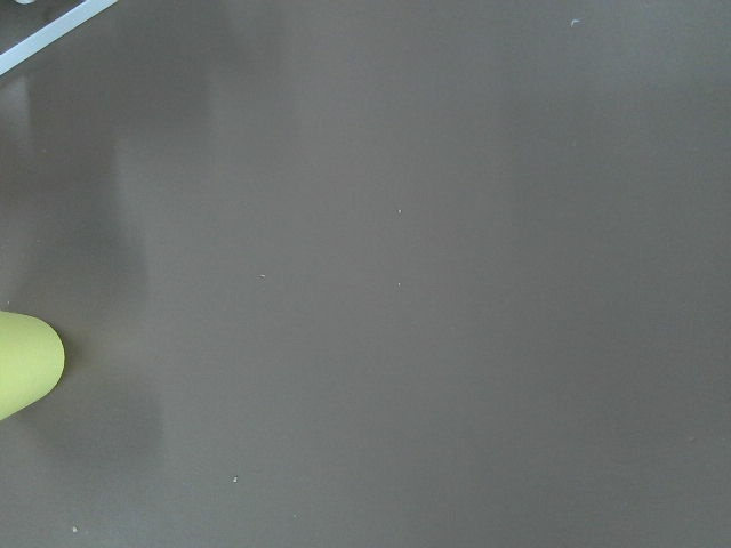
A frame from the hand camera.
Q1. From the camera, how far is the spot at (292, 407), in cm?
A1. approx. 35 cm

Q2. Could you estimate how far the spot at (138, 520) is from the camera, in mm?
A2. approx. 344 mm

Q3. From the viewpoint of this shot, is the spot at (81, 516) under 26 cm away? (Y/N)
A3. N

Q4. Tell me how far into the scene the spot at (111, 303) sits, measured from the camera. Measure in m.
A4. approx. 0.35 m

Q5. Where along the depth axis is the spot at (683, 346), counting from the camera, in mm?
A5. approx. 352 mm

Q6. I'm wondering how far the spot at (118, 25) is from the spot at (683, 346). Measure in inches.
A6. approx. 17 in

